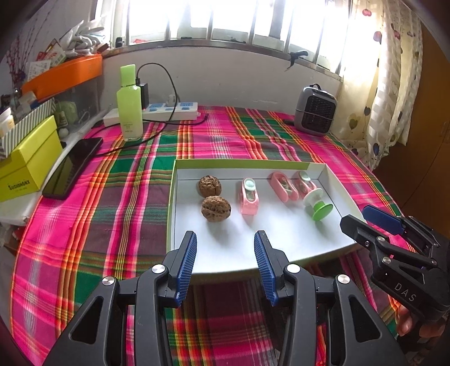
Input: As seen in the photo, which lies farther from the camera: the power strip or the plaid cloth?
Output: The farther one is the power strip.
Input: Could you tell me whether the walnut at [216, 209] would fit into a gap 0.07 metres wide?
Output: Yes
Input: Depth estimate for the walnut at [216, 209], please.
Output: Its depth is about 0.181 metres.
